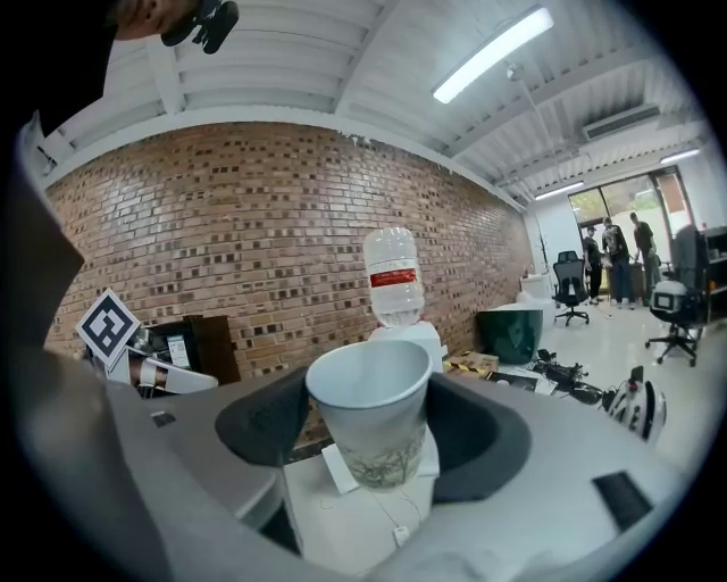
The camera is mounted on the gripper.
3D distance between the cup near [372, 415] and the spot at pixel [297, 168] (mm)	1341
the spot at pixel [255, 321] distance from lens (mm)	826
range to the cup near [372, 415] (mm)	62
distance camera to the spot at pixel [382, 147] (mm)	1335
